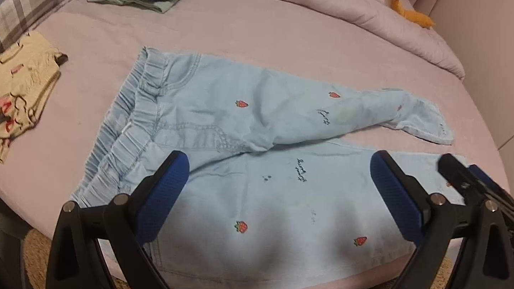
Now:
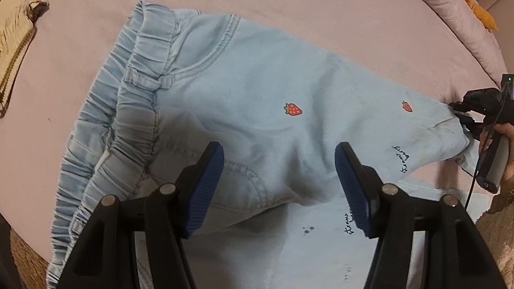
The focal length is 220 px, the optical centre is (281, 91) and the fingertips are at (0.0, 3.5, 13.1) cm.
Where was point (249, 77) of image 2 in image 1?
[210, 87]
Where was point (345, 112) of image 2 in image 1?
[276, 100]
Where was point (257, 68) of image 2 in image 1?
[215, 82]
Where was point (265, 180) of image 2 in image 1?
[227, 143]
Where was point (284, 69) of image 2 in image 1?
[233, 81]
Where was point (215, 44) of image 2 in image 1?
[188, 70]
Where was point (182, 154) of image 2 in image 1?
[175, 130]
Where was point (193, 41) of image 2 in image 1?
[176, 69]
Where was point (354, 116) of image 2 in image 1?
[283, 101]
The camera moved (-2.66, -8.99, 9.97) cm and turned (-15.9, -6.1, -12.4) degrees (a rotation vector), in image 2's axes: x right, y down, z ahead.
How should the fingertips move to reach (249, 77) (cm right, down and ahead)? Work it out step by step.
In image 1: (210, 87)
Lens distortion: small
Without the rotation = (210, 87) rotated by (15.9, 6.1, 12.4) degrees = (241, 12)
Parallax in y = 12 - 77 = -65 px
Pixels from centre = 12 - 91 = -79 px
Depth = (focal length * move down - pixels from centre * move ahead) / parallax = (220 * (-8.99) - (-79) * 9.97) / (-65) = (-1977.8 - (-787.63)) / (-65) = -1190.17 / (-65) = 18.3 cm
Right of the camera = (x - centre x) * depth / focal length = (249 - 281) * 18.3 / 220 = -2.7 cm
Down from the camera = (y - centre y) * depth / focal length = (77 - 91) * 18.3 / 220 = -1.2 cm
Offset = (right, down, depth) - fingertips = (-2.7, -1.2, 18.3) - (0.0, 3.5, 13.1) = (-2.7, -4.7, 5.2) cm
Is that point where the fingertips would close? no
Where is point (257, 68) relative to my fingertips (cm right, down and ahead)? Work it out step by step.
In image 1: (215, 82)
Lens distortion: small
Without the rotation = (215, 82) rotated by (15.9, 6.1, 12.4) degrees = (247, 8)
Parallax in y = 8 - 68 = -60 px
Pixels from centre = 8 - 91 = -83 px
Depth = (focal length * move down - pixels from centre * move ahead) / parallax = (220 * (-8.99) - (-83) * 9.97) / (-60) = (-1977.8 - (-827.51)) / (-60) = -1150.29 / (-60) = 19.2 cm
Right of the camera = (x - centre x) * depth / focal length = (257 - 281) * 19.2 / 220 = -2.1 cm
Down from the camera = (y - centre y) * depth / focal length = (68 - 91) * 19.2 / 220 = -2.0 cm
Offset = (right, down, depth) - fingertips = (-2.1, -2.0, 19.2) - (0.0, 3.5, 13.1) = (-2.1, -5.5, 6.1) cm
Is that point where the fingertips would close? no
